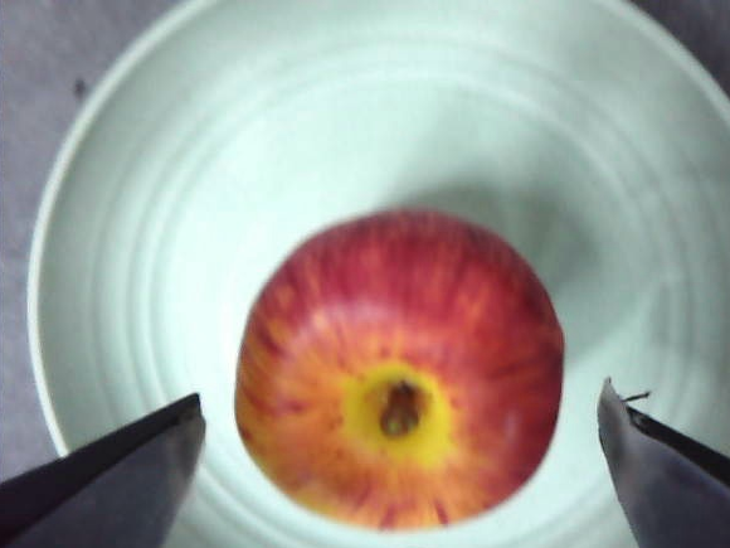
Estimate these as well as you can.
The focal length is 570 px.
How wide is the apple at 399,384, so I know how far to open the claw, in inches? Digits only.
2.4
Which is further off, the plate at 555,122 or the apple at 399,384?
plate
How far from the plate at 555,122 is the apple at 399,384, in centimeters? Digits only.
8.7
